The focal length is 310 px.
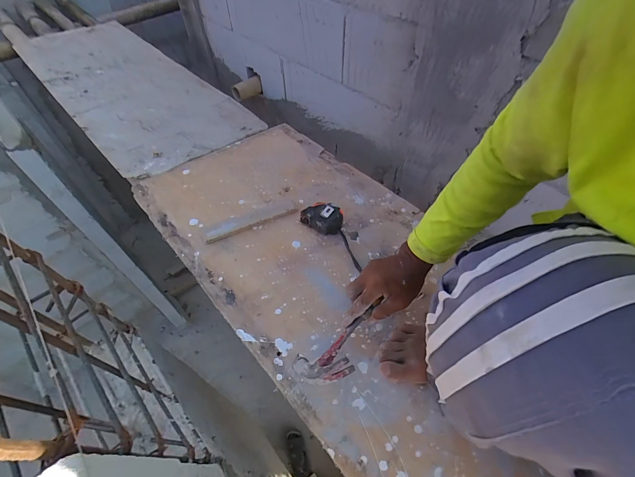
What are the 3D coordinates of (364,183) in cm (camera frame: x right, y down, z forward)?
(12.5, -14.6, 80.8)

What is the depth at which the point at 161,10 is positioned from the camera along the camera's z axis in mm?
1995

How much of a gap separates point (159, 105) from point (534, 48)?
1074mm

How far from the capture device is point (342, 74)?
0.891 meters

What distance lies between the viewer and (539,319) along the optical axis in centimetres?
13.7

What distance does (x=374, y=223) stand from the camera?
0.706 meters

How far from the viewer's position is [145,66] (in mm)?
1306

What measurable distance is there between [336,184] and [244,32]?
82.2 cm

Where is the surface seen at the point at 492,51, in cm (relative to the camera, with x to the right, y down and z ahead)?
(32.5, -34.7, 56.7)

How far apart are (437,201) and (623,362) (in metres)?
0.334

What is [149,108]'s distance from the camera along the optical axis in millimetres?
1052

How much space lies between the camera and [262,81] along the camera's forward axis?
1.304 meters

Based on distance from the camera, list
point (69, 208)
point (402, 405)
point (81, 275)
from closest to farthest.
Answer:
1. point (402, 405)
2. point (69, 208)
3. point (81, 275)

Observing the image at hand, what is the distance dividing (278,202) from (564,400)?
664 mm

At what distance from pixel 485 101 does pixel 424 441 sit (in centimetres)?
63.3

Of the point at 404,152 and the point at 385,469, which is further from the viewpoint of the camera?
the point at 404,152

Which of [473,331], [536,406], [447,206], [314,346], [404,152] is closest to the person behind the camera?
[536,406]

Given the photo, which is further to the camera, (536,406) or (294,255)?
(294,255)

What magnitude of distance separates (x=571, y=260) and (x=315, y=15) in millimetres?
968

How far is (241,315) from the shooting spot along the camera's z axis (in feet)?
1.835

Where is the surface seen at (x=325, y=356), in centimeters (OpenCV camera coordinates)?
(1.1, 16.8, 43.7)

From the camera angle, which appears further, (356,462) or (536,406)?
(356,462)

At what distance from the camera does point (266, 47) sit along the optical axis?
3.682 feet
